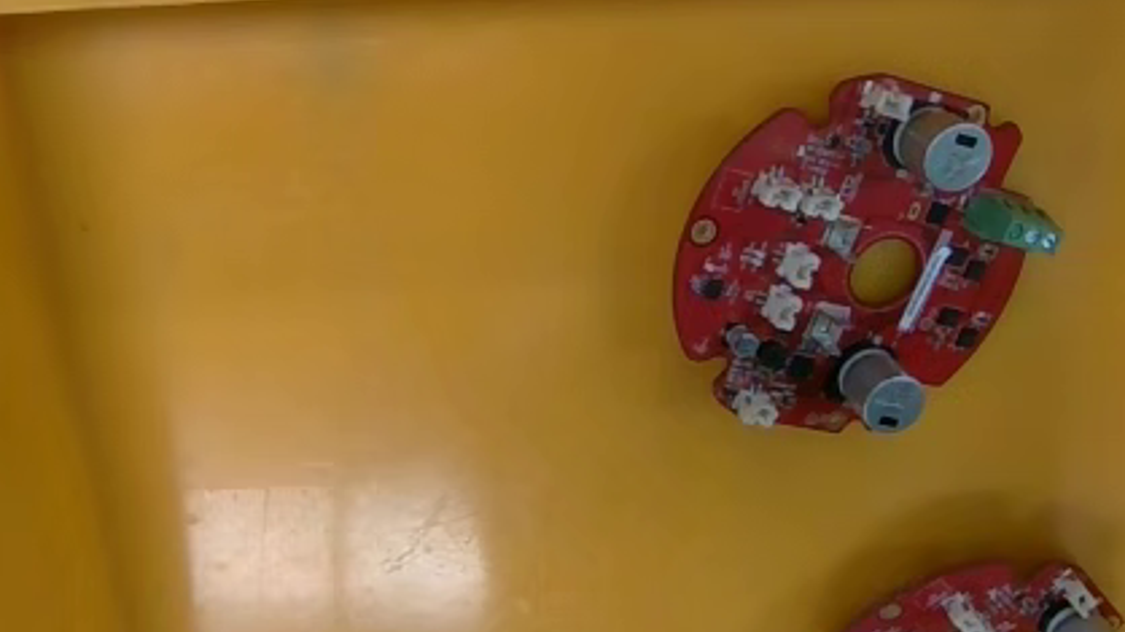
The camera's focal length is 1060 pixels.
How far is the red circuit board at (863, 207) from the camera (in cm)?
26.7
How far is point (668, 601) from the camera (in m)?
0.297
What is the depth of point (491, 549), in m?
0.292
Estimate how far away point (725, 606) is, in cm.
29.8
